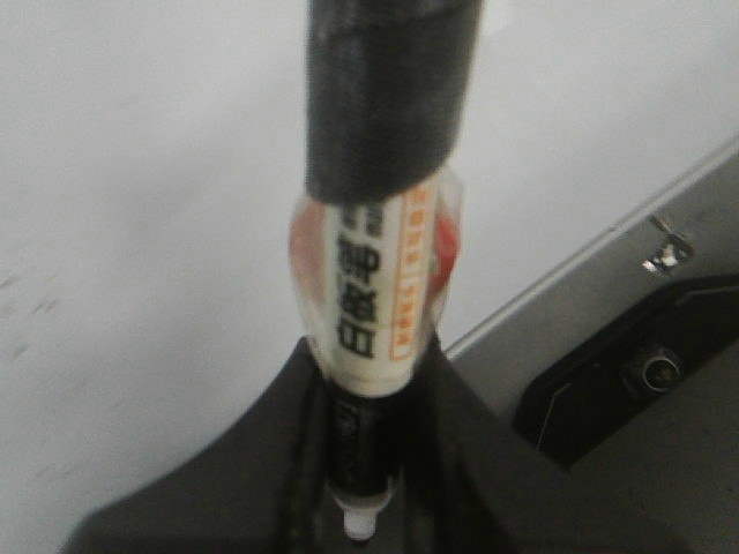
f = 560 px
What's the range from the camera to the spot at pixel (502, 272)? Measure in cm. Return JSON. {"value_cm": 34.5}
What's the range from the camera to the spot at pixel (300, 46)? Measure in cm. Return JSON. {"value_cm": 19.6}
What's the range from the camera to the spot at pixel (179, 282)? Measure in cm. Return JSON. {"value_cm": 23.7}
